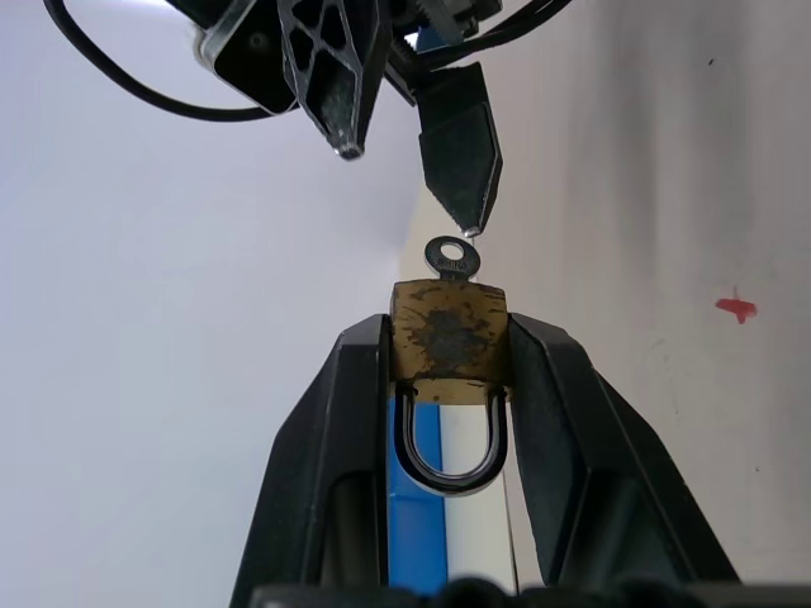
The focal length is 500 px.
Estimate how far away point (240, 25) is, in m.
0.179
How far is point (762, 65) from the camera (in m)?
0.139
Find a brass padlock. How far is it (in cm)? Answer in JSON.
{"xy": [449, 333], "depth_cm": 9.3}
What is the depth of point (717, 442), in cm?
14.4
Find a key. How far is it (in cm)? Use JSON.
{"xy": [454, 256], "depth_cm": 11.8}
